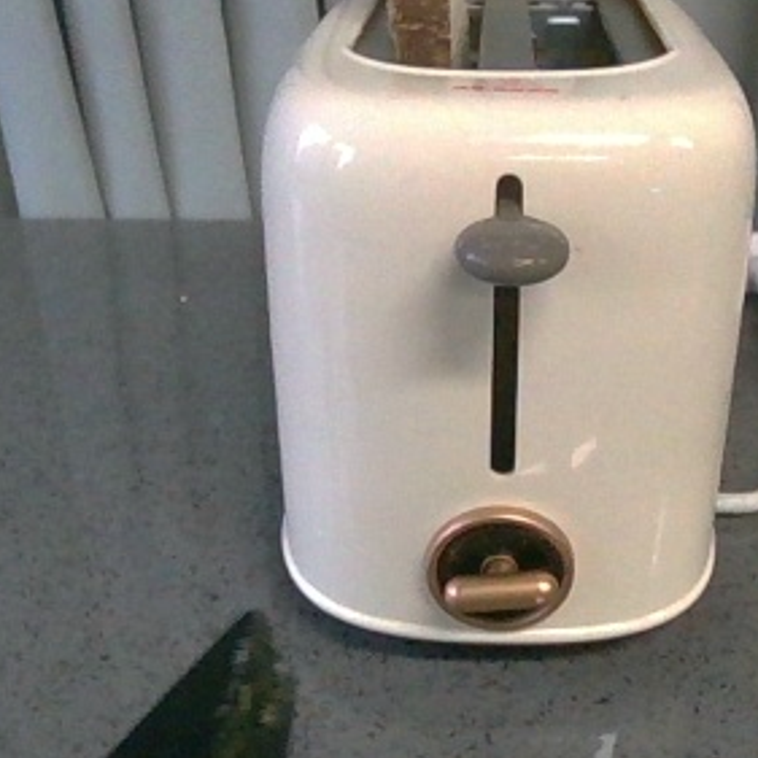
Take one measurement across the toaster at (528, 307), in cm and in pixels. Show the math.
Physical size ≈ 12.0 cm
Opposite edges: (271, 307), (740, 307)
Apparent size = 740 - 271 = 469 px
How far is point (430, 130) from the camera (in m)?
0.247
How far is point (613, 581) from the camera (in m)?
0.295
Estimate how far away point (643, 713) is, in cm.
29.9
